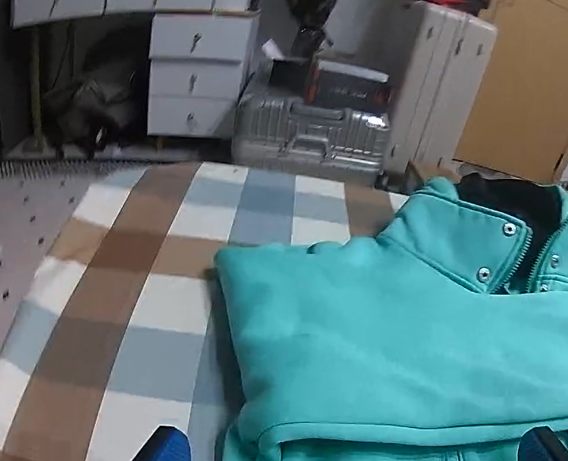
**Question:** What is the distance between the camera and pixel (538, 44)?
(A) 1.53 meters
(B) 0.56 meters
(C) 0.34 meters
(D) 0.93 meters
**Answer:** A

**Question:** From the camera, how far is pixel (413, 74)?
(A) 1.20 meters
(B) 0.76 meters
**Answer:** A

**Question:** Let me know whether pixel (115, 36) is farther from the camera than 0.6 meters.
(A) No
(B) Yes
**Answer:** B

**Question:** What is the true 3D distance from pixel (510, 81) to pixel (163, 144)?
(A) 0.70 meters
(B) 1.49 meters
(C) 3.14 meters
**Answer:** B

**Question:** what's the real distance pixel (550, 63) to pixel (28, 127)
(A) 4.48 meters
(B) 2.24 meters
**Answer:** B

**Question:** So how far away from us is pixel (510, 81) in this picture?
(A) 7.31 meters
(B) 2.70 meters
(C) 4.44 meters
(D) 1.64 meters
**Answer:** D

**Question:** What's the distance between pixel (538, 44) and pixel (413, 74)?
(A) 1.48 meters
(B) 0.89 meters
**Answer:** B

